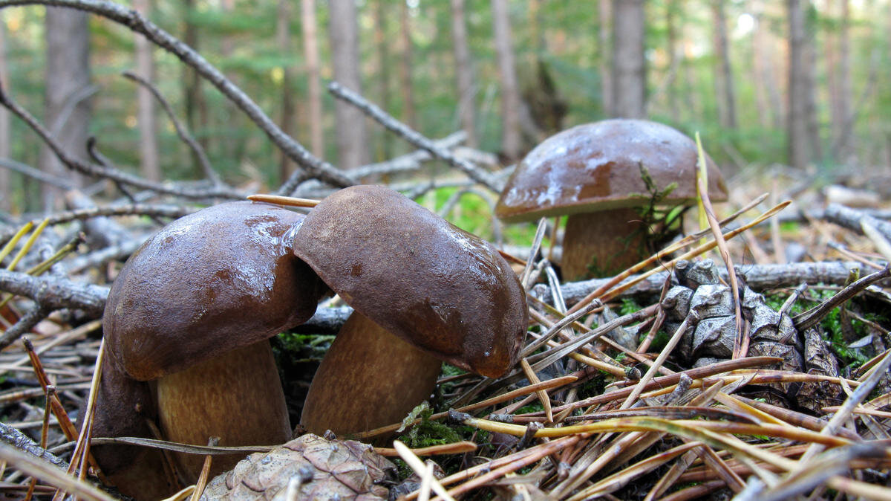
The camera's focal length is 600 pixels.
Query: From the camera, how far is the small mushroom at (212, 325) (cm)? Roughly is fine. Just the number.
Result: 14
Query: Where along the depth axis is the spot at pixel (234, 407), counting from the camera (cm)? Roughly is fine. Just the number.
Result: 17
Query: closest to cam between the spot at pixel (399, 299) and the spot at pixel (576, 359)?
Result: spot at pixel (399, 299)
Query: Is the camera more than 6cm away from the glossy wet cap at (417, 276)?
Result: yes
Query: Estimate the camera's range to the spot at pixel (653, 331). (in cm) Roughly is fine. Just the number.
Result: 18
